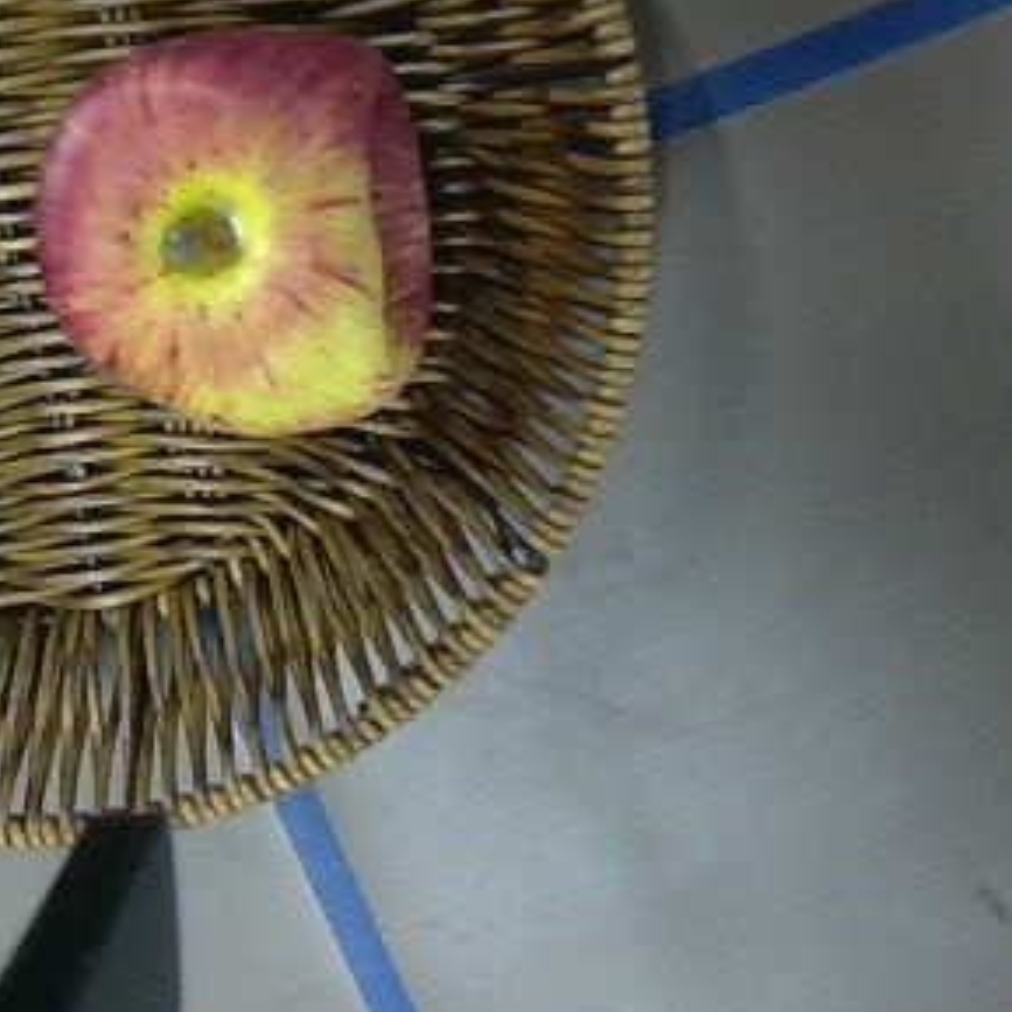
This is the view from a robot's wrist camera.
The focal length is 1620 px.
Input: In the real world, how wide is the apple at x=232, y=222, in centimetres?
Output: 6.5 cm.
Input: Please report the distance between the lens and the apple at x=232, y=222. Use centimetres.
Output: 26.3 cm.
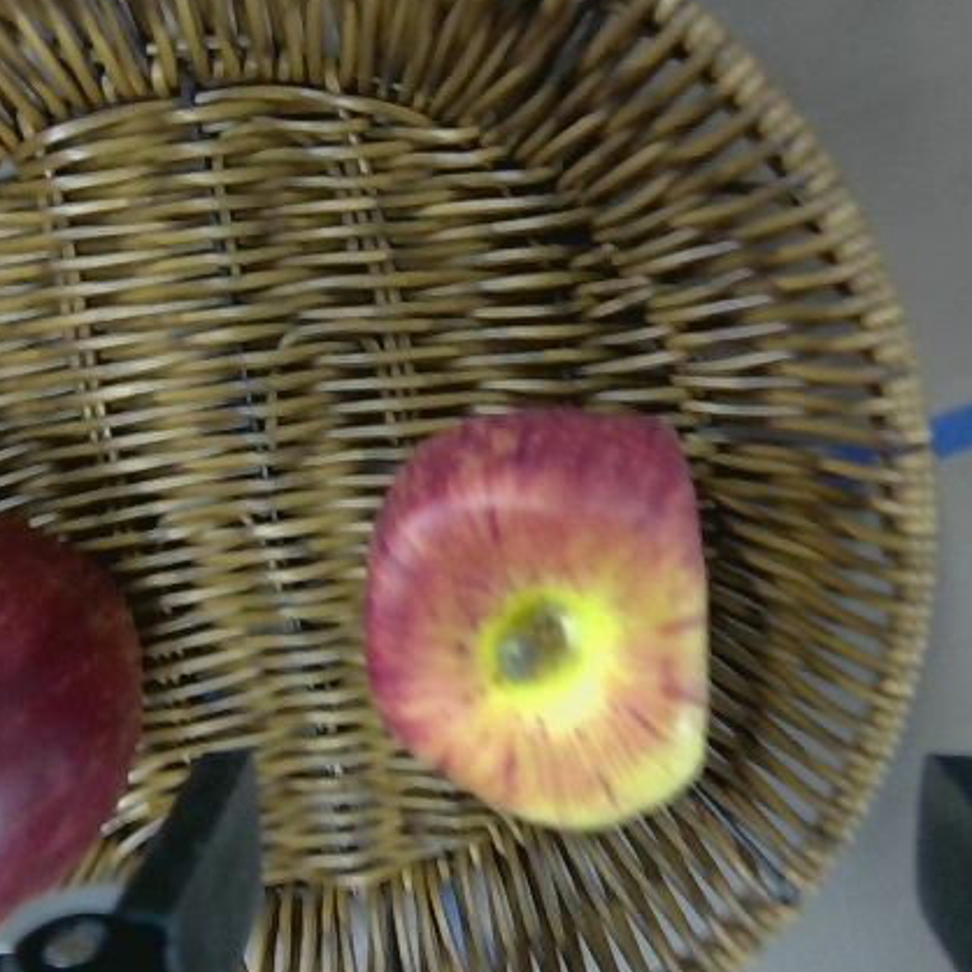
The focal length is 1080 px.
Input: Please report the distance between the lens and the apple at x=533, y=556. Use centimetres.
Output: 17.4 cm.
